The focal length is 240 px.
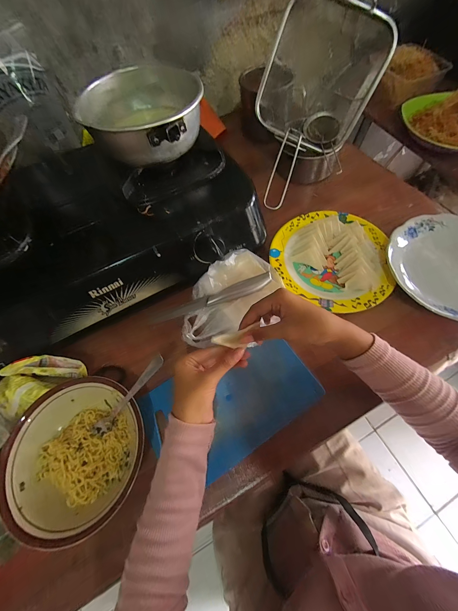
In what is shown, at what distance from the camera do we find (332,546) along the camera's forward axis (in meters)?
0.309

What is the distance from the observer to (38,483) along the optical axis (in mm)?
308

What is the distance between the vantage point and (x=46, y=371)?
0.365 meters

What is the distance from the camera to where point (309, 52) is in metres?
0.703

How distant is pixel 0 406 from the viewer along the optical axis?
34.5 centimetres

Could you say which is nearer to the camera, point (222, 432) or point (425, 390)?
point (425, 390)

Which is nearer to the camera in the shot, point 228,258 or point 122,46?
point 228,258

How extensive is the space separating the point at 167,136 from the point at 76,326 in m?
0.314

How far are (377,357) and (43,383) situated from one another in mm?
463

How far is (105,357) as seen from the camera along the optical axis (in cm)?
40.5

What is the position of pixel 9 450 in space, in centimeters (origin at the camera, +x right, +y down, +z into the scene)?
(-27.9, 18.4, 30.8)

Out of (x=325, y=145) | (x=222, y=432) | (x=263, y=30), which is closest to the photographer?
(x=222, y=432)

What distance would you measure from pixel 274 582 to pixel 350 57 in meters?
1.107

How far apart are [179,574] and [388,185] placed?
72.3cm

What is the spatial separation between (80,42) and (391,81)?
71.7cm

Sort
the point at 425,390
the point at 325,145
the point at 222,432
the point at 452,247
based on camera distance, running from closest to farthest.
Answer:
1. the point at 425,390
2. the point at 222,432
3. the point at 452,247
4. the point at 325,145

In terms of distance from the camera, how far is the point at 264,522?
0.358 meters

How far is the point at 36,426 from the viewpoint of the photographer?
325 millimetres

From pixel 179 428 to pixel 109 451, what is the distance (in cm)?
13.3

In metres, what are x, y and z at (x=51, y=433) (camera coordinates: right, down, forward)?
(-0.244, 0.175, 0.334)

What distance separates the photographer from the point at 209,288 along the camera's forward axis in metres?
0.395

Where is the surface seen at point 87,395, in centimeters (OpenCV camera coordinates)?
(-20.3, 12.9, 34.9)
